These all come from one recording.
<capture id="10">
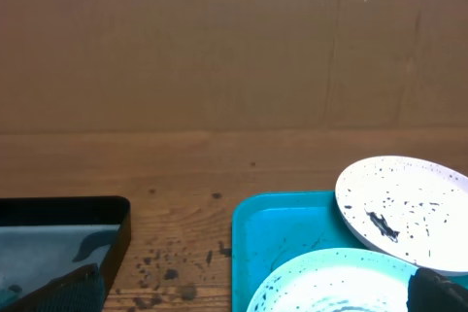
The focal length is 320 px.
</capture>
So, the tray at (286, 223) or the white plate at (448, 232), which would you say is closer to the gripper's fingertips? The tray
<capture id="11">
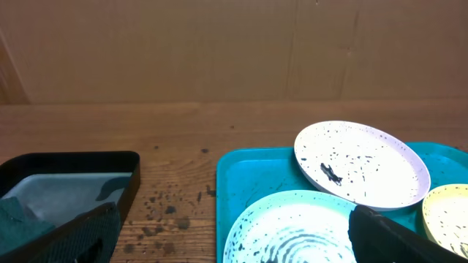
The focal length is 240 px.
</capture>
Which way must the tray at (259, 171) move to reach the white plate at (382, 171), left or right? Right
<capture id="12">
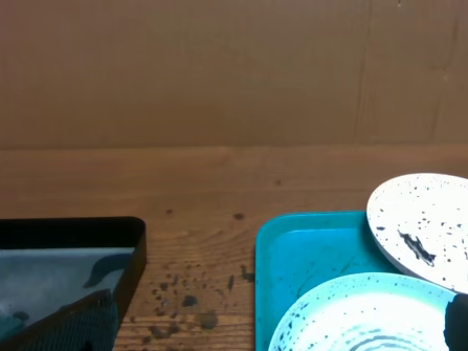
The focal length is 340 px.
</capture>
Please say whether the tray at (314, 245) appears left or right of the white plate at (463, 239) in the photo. Left
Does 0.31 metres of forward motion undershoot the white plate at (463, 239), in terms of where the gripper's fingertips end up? No
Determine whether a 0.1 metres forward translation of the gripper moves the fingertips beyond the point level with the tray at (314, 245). No
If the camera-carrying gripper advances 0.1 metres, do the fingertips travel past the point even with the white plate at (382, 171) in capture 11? No
